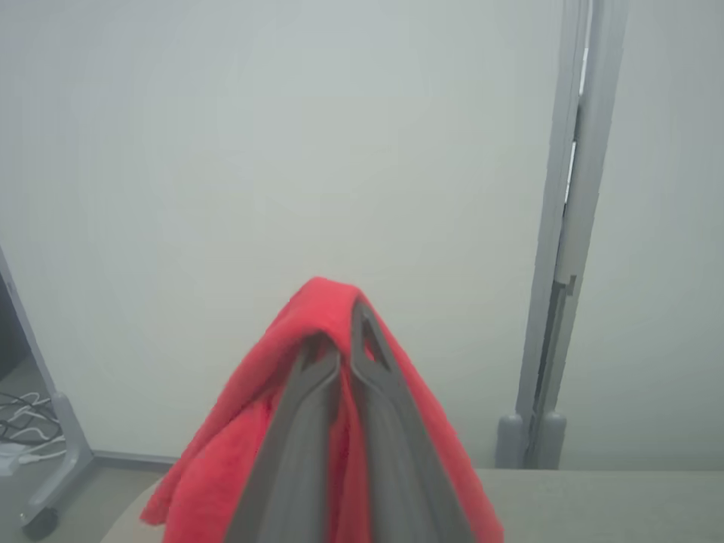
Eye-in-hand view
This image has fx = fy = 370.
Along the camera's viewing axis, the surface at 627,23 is 17.3 in out.
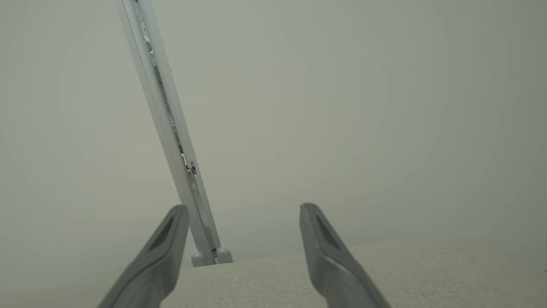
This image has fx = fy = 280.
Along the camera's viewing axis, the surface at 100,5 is 22.6 in out.
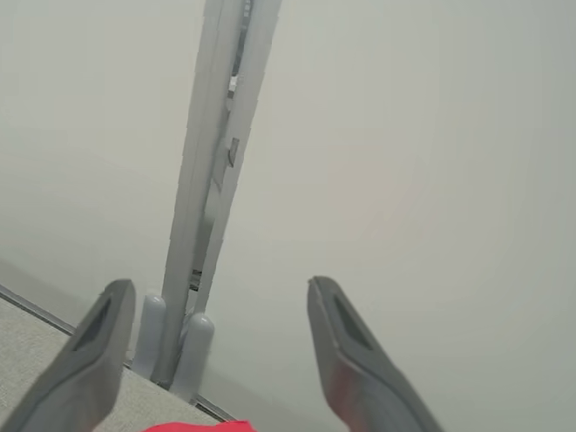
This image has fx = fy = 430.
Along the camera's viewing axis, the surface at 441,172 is 16.5 in out.
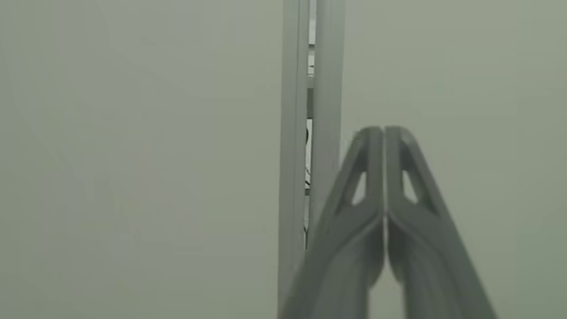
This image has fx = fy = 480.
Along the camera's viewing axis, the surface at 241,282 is 23.9 in out.
